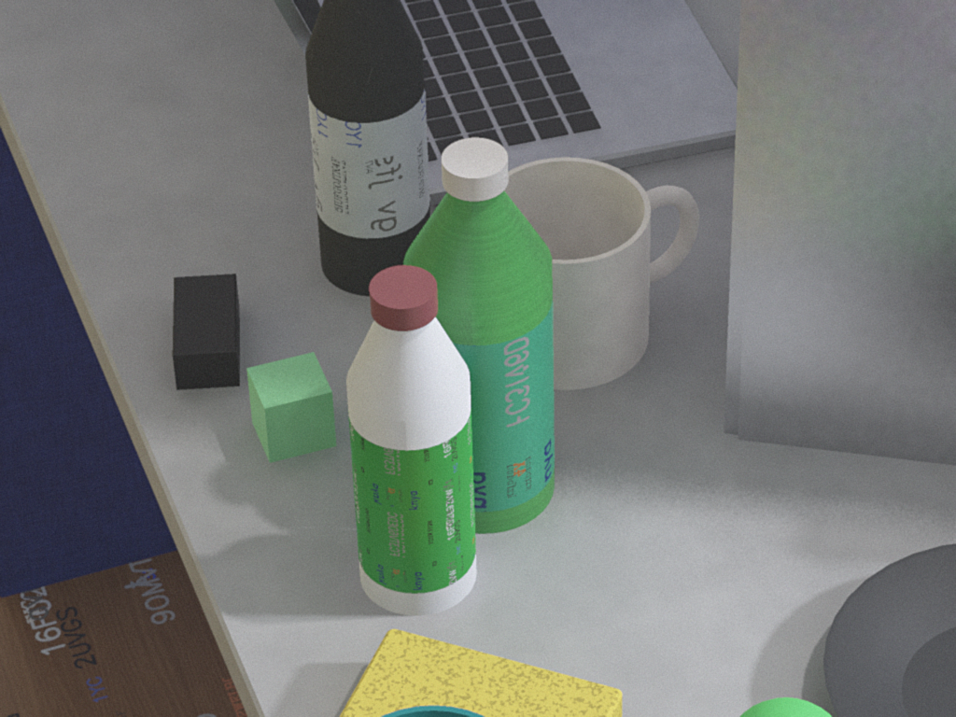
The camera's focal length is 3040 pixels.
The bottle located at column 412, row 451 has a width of 0.2 feet.
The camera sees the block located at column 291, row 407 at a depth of 4.9 feet.
